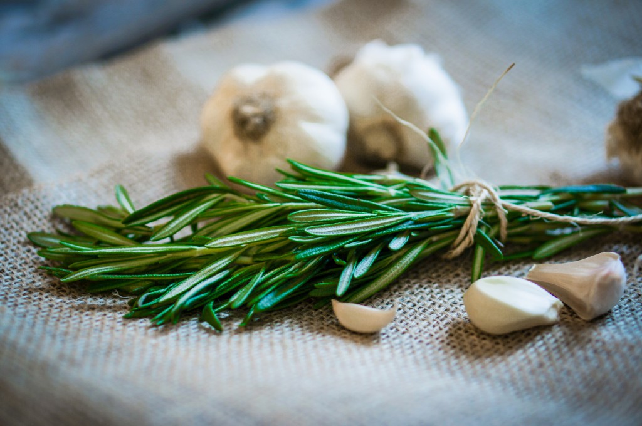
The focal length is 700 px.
Where along the depth axis is the garlic clove at 510,304, counting from the camera? I need it in m. Leave out the unit.
Answer: 0.185
Find which of the twine knot and the garlic bulb root at 274,120 lies farther from the camera.
Answer: garlic bulb root
Looking at this photo, what's the depth of the green needle leaf at 112,267? I need it in m. Leave out the unit.
Answer: 0.195
What's the distance to the point at 338,215 from the camera position? I need it in m. Leave out the unit.
Answer: 0.196
Depth of the point at 464,267 from the viewer? I need it in m. Leave out the unit.
Answer: 0.219
From the camera, how far is the point at 439,270? I need it in m. Leave out the unit.
Answer: 0.218
What's the distance to the point at 186,165 from the camera position? I need it in m. Leave out the unit.
Answer: 0.267
